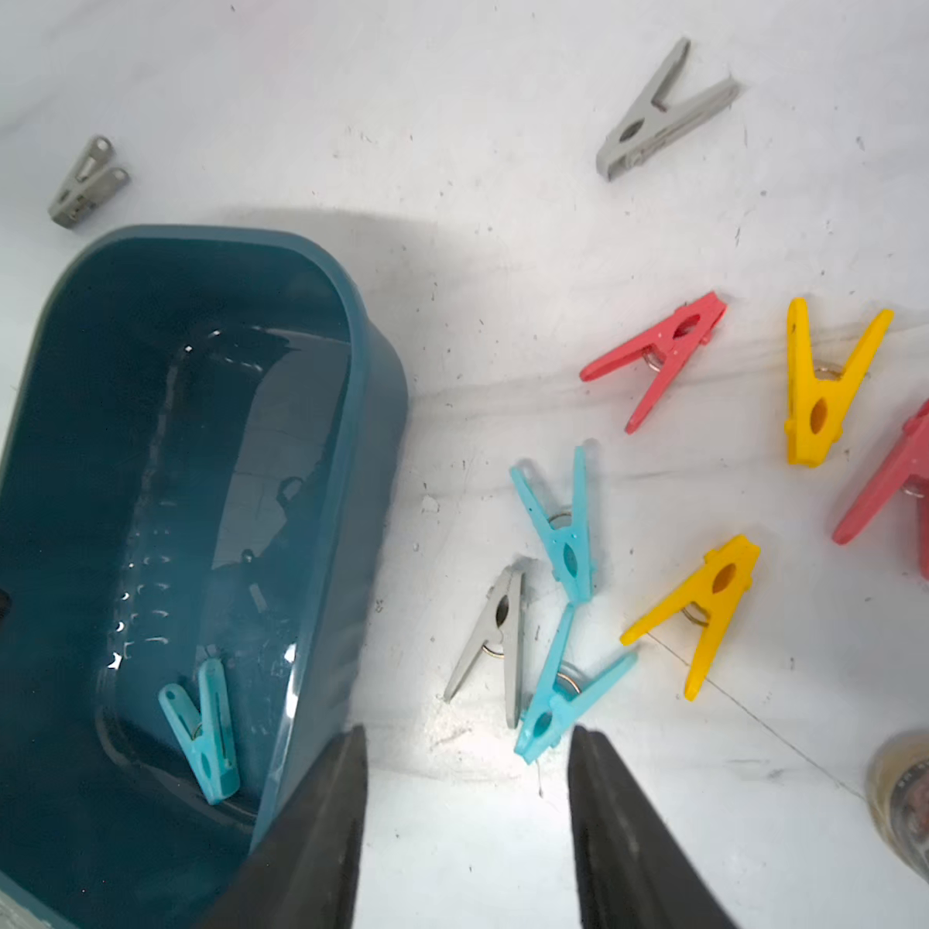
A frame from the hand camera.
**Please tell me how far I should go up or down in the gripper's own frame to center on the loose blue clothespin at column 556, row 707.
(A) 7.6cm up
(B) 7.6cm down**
B

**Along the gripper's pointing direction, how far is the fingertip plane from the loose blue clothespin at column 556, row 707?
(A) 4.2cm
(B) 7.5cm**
B

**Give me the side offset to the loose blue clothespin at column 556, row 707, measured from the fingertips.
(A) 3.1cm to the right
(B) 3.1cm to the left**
A

